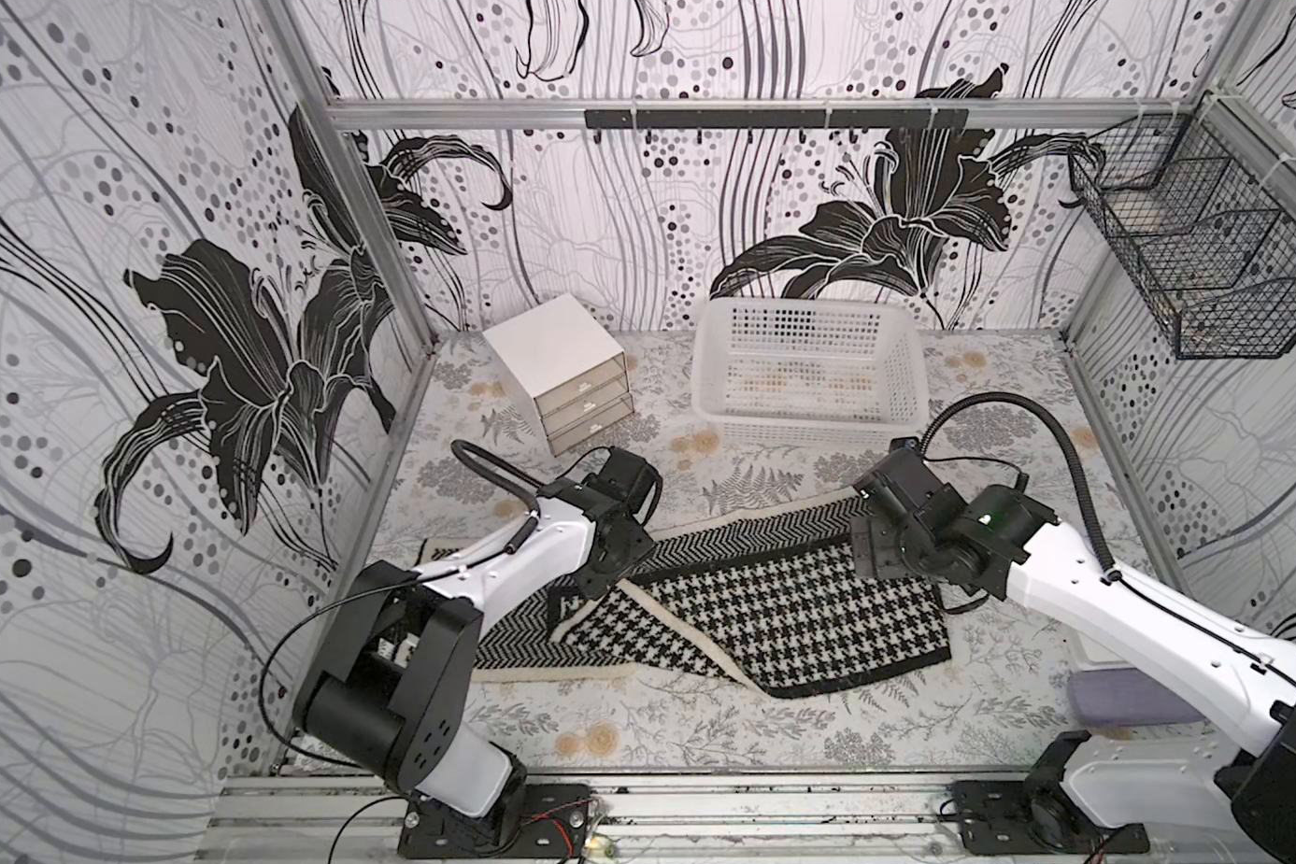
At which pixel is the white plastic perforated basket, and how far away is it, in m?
(770, 372), 1.168 m
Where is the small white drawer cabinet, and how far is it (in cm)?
(574, 379), 99.8 cm
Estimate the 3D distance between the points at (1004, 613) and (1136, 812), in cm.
33.7
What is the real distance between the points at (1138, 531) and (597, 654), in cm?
79.0
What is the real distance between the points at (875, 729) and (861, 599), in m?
0.153
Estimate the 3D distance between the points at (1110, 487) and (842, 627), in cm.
48.4
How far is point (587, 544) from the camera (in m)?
0.633
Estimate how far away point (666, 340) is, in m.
1.231
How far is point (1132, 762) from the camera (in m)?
0.579
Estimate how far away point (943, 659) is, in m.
0.852
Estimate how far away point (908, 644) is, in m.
0.859
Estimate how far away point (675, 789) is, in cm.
78.5
